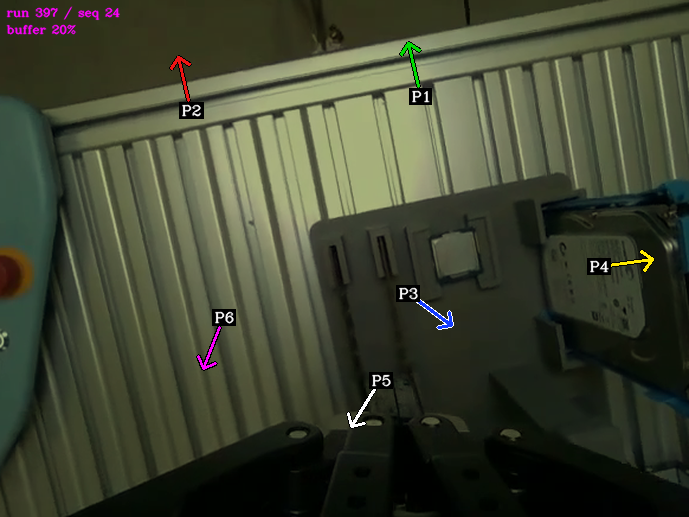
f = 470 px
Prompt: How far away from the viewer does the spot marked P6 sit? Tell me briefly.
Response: Depth: 37.6cm.

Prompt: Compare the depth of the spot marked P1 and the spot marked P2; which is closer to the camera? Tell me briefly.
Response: The spot marked P1, I think.

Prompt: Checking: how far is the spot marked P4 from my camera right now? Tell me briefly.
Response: Close to 22.8cm.

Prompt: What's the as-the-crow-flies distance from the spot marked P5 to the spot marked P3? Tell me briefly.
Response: Roughly 26.5cm.

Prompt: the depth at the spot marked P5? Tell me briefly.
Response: The spot marked P5 sits about 11.2cm away.

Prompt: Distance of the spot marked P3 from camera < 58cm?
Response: yep

